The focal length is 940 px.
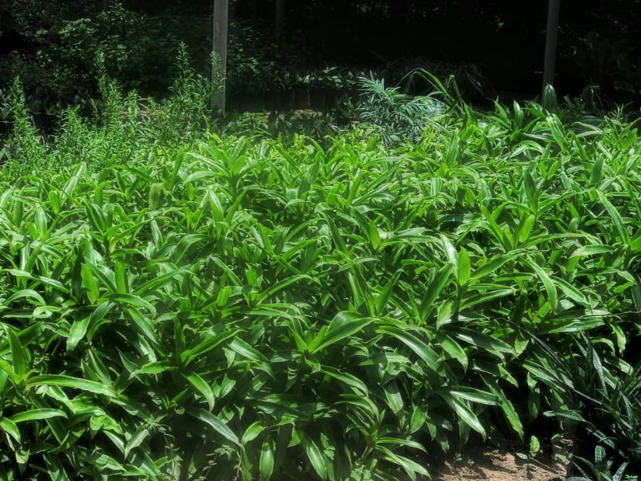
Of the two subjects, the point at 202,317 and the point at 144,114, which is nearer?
the point at 202,317

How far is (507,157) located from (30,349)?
3.07m

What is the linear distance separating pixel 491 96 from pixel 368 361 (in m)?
8.63

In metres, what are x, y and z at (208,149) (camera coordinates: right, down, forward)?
(-0.56, -0.46, 4.71)

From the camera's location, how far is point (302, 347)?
3073 millimetres

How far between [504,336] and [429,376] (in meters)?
0.41

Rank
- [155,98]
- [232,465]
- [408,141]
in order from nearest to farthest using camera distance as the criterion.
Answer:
[232,465], [408,141], [155,98]

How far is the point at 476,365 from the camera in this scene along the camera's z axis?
11.3 feet

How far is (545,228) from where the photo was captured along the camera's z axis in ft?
13.3

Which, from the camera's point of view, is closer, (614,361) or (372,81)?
(614,361)

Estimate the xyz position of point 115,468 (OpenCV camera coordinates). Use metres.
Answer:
(-0.61, 0.68, 2.76)

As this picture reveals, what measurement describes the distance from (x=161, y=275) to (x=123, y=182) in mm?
1154

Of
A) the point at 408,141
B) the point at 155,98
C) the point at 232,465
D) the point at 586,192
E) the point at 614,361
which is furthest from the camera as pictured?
the point at 155,98

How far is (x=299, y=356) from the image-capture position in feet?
10.2

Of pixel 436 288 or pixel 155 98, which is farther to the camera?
pixel 155 98

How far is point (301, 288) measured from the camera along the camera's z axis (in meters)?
3.47

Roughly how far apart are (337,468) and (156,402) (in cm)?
62

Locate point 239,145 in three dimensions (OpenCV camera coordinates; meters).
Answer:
(-0.40, -0.47, 4.63)

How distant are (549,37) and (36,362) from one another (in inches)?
314

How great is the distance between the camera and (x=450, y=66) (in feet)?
35.8

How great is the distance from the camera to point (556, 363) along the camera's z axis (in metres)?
3.39

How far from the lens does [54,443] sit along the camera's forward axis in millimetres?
2751

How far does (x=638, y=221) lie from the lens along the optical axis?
4282 millimetres
